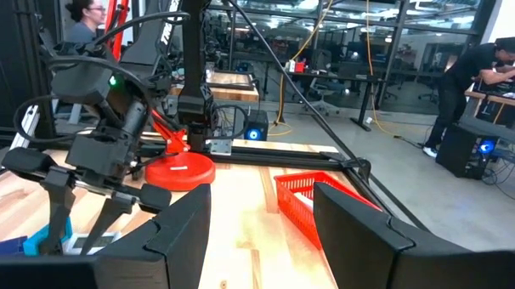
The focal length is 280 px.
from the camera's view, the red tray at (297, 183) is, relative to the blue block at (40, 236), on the right.
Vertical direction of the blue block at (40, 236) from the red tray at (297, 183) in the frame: down
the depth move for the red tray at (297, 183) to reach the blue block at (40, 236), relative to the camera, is closer
